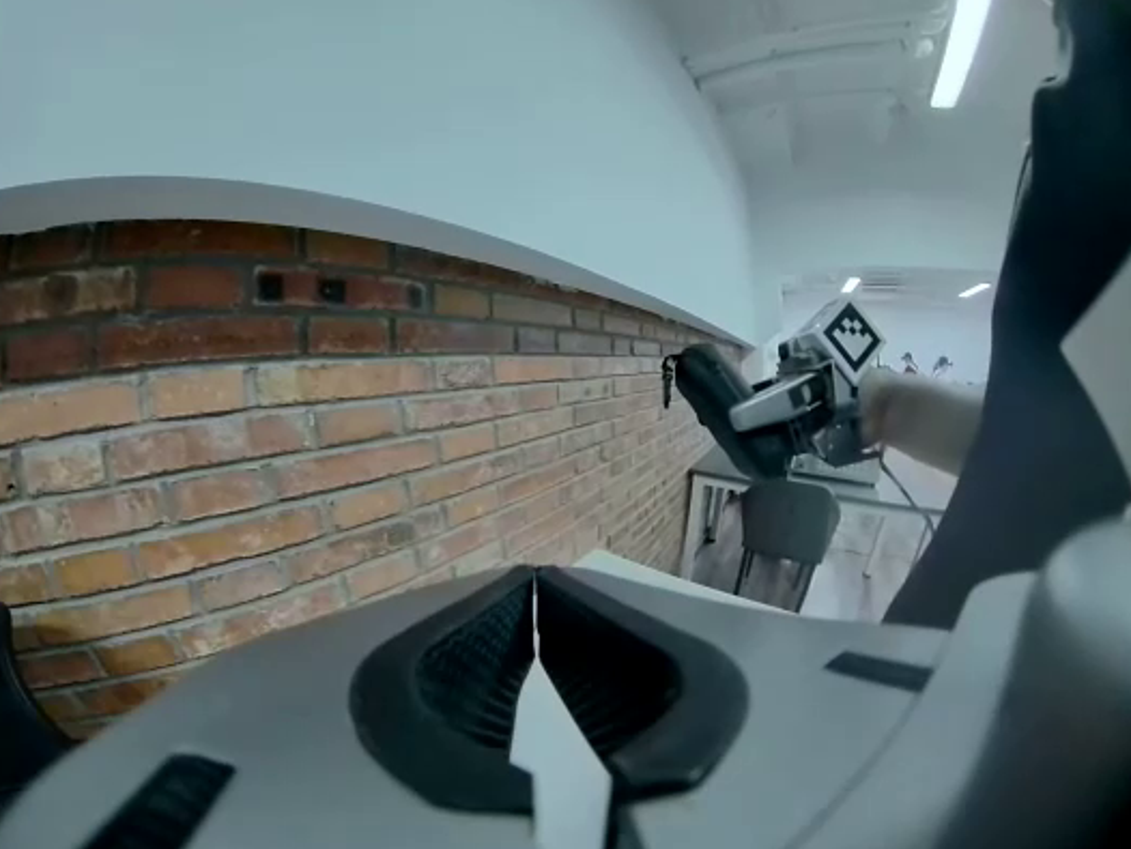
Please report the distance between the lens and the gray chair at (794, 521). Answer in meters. Roughly 1.102 m from the viewpoint.
